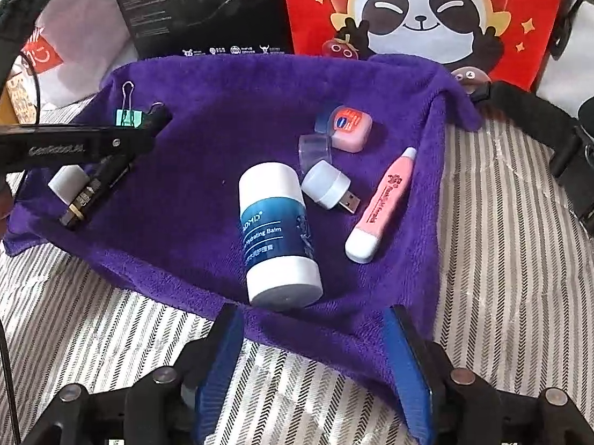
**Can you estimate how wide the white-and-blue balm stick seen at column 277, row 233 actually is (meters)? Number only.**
0.034

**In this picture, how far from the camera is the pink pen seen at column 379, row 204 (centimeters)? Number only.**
18.6

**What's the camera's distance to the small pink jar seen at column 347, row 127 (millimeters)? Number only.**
215

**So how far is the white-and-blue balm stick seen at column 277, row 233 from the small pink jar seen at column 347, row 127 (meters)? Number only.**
0.100

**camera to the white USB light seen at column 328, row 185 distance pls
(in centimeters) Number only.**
18.6

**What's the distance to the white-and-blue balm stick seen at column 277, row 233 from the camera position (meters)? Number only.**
0.156

